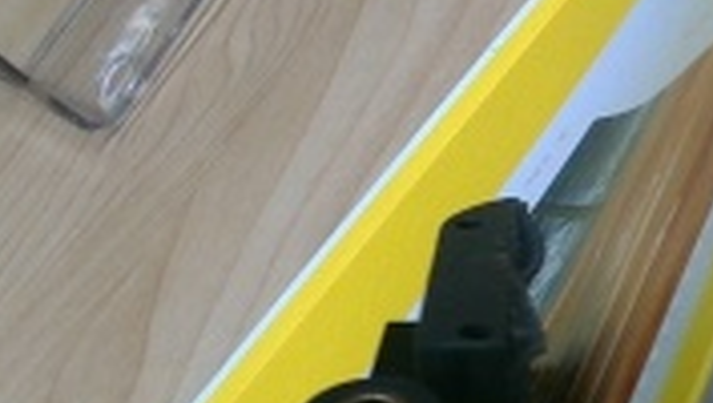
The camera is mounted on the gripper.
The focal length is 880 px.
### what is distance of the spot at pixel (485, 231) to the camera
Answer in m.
It's 0.107 meters away.

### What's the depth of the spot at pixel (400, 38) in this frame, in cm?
Close to 22.9 centimeters.

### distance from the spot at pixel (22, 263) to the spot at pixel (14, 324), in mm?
Best guess: 17 millimeters.

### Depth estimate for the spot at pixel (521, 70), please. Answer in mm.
204 millimeters, roughly.

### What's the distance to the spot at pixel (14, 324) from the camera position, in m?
It's roughly 0.242 meters from the lens.

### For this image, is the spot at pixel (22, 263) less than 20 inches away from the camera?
yep

